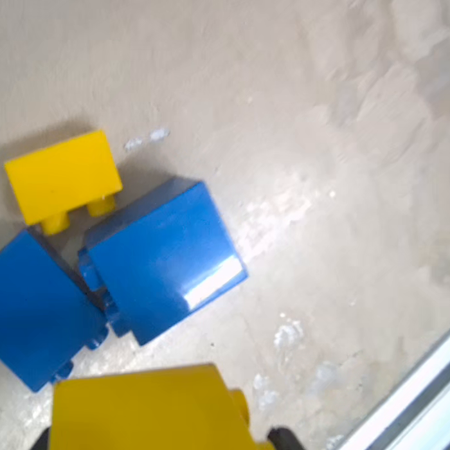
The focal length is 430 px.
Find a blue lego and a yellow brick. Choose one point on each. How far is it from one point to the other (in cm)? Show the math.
Blue lego: pixel (160, 256), depth: about 12.4 cm
Yellow brick: pixel (65, 175), depth: about 13.2 cm
Difference in the image plane: about 3.6 cm
Depth difference = 13.2 - 12.4 = 0.8 cm
Straight-line distance = sqrt(difference in the image plane^2 + depth difference^2) = sqrt(3.6^2 + 0.8^2) = 3.7 cm
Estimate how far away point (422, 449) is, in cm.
19.3
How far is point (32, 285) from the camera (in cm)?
13.3
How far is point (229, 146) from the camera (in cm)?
16.0
